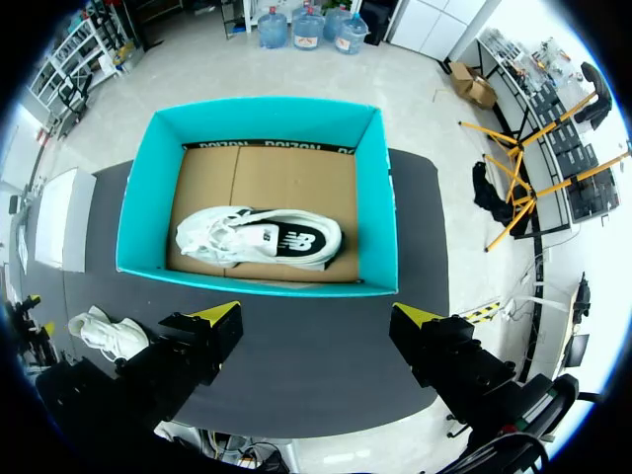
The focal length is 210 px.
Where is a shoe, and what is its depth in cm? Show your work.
Location: (224, 236)
Opposite edges: (257, 262), (259, 211)
Size in the image = sqrt((259 - 257)^2 + (262 - 211)^2) = 51 px
Actual size: about 7.8 cm
Depth = focal length * actual size / size in the image = 210 * 7.8 / 51 = 32.1 cm
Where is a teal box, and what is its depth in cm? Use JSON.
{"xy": [343, 127], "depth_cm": 34.5}
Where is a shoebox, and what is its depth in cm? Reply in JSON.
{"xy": [312, 155], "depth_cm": 41.8}
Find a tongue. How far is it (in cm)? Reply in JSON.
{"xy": [260, 236], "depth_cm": 29.6}
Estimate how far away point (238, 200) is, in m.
0.39
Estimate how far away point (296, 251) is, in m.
0.34
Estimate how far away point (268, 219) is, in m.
0.32
